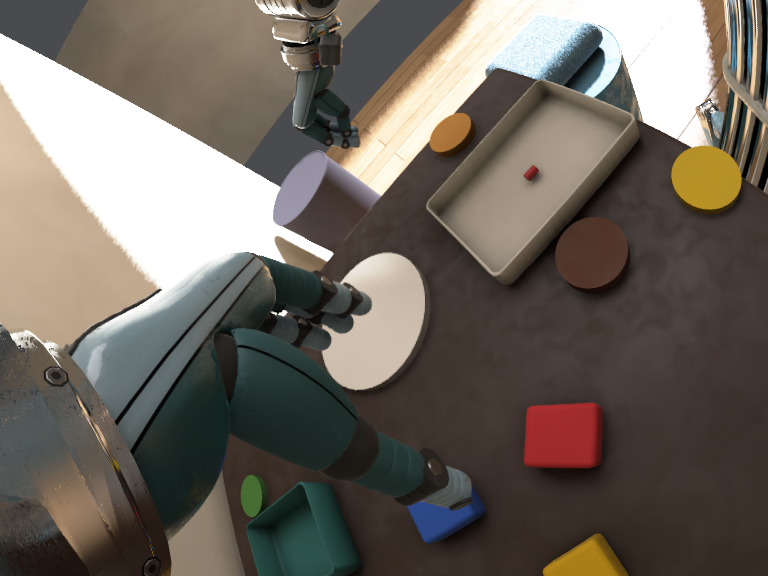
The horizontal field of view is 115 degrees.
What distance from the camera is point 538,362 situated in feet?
1.05

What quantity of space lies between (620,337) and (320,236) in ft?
4.84

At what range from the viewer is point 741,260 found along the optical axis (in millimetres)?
213

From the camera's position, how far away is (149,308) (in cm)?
7.0

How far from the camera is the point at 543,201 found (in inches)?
14.49

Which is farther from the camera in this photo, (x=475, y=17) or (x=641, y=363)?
(x=475, y=17)

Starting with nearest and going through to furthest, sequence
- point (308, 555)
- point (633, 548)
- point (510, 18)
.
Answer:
point (633, 548) → point (308, 555) → point (510, 18)

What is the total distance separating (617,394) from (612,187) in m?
0.20

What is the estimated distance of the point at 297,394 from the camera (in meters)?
0.08

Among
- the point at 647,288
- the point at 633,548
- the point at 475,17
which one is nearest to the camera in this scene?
the point at 633,548

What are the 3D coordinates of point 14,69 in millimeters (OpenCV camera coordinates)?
(-1728, -1022, 971)

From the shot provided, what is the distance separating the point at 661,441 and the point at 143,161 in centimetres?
180.0

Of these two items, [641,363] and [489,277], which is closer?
[641,363]

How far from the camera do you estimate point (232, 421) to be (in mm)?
73

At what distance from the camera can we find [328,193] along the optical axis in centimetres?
152.4

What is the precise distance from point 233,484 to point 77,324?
1.542ft

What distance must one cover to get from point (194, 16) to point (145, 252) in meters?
3.58

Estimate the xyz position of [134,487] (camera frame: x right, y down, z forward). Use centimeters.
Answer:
(-3.6, 2.9, 4.1)

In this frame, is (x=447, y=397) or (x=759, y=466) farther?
(x=447, y=397)

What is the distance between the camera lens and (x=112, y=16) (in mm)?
2519

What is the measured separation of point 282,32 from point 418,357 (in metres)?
0.38

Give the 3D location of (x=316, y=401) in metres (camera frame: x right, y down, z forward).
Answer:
(-0.015, 0.025, 0.081)

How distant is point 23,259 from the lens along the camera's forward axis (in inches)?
23.45
